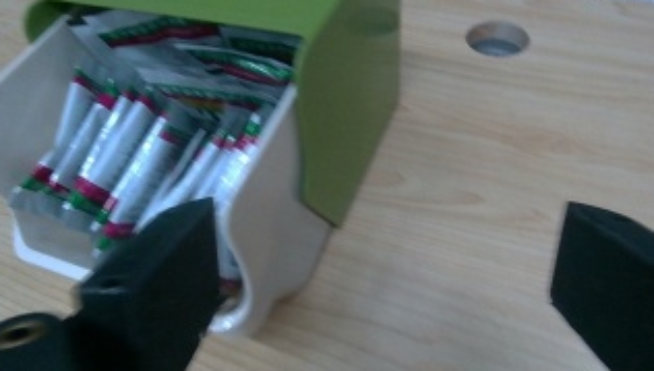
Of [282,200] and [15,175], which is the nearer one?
[282,200]

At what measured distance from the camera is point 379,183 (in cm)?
28.6

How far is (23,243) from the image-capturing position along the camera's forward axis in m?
0.215

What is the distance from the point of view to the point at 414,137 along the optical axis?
30.7 centimetres

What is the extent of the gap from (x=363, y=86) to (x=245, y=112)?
7.1 cm

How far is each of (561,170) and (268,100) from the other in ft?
0.625

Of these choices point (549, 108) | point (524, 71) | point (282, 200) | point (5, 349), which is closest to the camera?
point (5, 349)

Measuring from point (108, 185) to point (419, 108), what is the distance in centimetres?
20.8

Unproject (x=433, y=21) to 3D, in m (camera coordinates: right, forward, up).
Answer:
(0.092, 0.391, 0.141)

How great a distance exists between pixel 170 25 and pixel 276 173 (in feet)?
0.355

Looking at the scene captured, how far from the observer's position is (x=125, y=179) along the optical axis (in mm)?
216

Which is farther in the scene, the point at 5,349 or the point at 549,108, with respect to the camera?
the point at 549,108

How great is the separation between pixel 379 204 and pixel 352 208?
0.017 metres

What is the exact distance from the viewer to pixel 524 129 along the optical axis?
0.984 feet

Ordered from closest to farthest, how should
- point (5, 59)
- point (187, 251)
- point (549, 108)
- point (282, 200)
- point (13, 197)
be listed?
point (187, 251)
point (282, 200)
point (13, 197)
point (549, 108)
point (5, 59)

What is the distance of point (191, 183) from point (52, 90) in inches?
3.83

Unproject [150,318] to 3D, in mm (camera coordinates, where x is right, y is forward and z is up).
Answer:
(-27, 69, -20)

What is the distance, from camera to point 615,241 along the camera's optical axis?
0.076 metres

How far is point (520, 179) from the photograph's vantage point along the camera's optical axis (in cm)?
27.5

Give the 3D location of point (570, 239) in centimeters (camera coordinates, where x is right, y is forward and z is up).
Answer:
(4.9, 8.9, -1.1)

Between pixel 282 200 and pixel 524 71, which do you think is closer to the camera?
pixel 282 200

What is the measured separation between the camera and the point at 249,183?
15.5cm

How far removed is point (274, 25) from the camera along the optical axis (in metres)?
0.178
